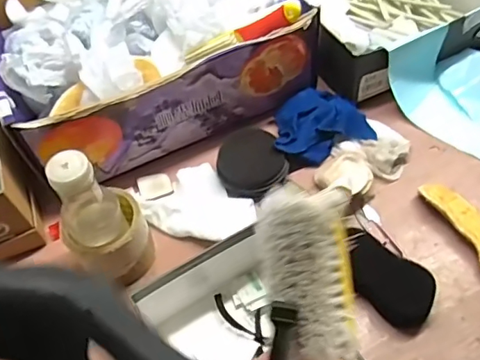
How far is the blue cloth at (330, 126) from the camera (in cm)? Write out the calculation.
Endpoints: (276, 139), (376, 138)
Physical span ≈ 13.8 cm
Span in the image = √((376 − 276)² + (139 − 138)²) = 100 px
Focal length ≈ 530 px
Depth = focal length × physical span ÷ span in the image = 530 × 13.8 ÷ 100 = 73.1 cm
